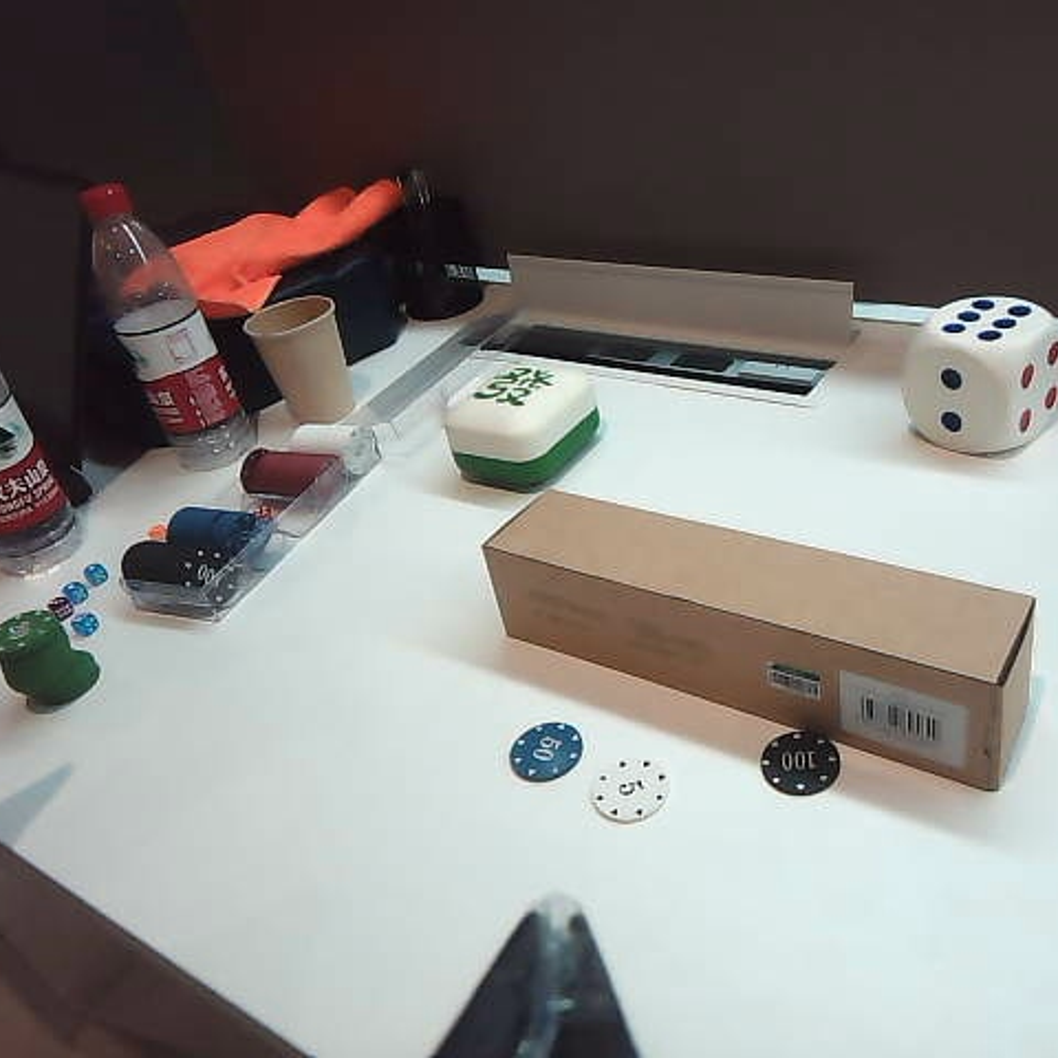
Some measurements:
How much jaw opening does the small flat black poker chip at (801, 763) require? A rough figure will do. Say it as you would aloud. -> Thirty-eight millimetres.
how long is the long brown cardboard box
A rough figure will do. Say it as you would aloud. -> Two hundred ninety-five millimetres.
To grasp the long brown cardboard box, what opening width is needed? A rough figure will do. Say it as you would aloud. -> Ninety millimetres.
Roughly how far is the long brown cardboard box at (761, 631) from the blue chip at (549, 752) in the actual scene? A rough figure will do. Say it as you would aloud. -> One hundred thirty millimetres.
